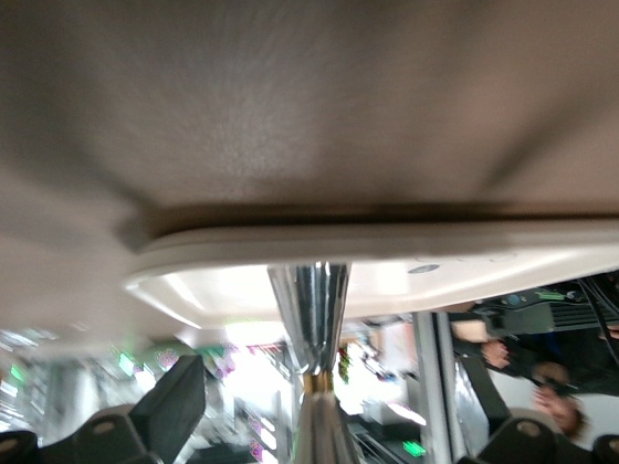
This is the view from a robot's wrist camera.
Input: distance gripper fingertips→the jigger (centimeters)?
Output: 3.7
